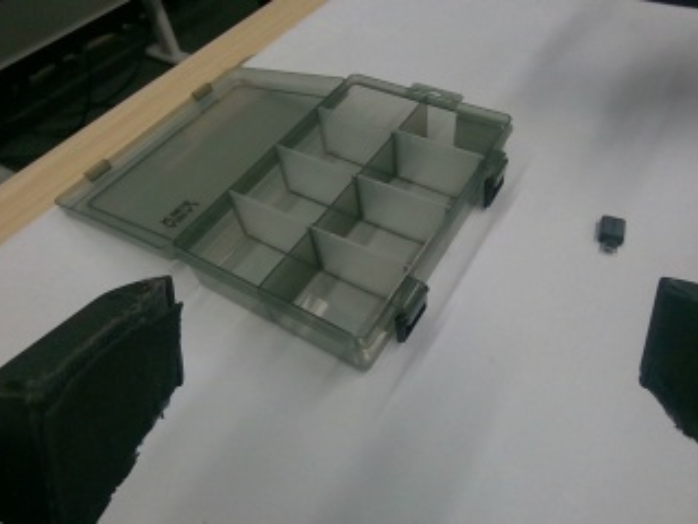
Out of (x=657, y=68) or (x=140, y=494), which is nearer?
(x=140, y=494)

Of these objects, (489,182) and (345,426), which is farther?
(489,182)

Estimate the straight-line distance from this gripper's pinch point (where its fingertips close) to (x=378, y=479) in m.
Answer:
0.15

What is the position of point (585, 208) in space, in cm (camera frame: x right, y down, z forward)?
(16.3, -3.7, 31.7)

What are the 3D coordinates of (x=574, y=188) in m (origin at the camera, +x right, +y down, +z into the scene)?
(0.161, -0.052, 0.329)

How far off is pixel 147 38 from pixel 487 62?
1954 millimetres

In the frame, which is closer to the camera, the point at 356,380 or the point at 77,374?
the point at 77,374

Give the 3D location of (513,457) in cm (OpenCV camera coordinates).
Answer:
(8.1, 9.6, 22.8)

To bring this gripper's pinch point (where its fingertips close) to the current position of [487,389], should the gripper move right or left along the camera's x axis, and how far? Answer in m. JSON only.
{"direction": "right", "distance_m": 0.060}

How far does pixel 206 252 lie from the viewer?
31.5 centimetres

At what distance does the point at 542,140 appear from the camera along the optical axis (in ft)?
1.19

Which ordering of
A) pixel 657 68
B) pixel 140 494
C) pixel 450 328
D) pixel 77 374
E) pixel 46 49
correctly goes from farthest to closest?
pixel 46 49, pixel 657 68, pixel 450 328, pixel 140 494, pixel 77 374

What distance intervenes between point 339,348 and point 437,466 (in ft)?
0.26

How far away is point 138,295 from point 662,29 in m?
0.55

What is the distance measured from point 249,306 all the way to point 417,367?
10.6cm

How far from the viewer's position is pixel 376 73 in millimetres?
441

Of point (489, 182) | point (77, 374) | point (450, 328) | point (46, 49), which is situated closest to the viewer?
point (77, 374)

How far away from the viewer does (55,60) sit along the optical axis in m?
1.84

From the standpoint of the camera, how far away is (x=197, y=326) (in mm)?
291

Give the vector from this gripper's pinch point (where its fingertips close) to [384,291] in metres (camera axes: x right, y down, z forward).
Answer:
(0.007, 0.010, 0.165)

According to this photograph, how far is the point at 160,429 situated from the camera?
0.834 feet

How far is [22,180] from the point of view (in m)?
0.41

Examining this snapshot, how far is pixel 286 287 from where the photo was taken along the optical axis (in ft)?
0.90

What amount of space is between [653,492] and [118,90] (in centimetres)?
198.8

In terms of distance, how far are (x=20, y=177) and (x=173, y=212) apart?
18.2cm

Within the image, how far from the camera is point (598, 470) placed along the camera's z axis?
0.721ft

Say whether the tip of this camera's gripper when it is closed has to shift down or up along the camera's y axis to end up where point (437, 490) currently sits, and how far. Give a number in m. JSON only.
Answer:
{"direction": "down", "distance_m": 0.101}
